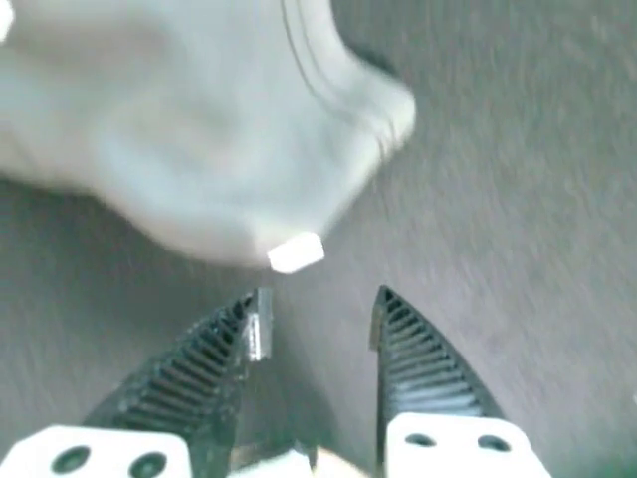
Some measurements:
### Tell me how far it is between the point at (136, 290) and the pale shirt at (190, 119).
Approximately 75 millimetres.

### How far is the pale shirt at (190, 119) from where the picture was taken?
Approximately 162 millimetres.

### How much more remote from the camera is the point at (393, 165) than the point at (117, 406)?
Approximately 96 millimetres.

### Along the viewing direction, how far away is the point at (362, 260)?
Approximately 185 millimetres.

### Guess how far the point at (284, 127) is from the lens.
Approximately 168 millimetres.

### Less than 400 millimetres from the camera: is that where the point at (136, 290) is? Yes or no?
Yes.

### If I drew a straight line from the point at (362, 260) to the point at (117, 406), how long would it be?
Approximately 119 millimetres.

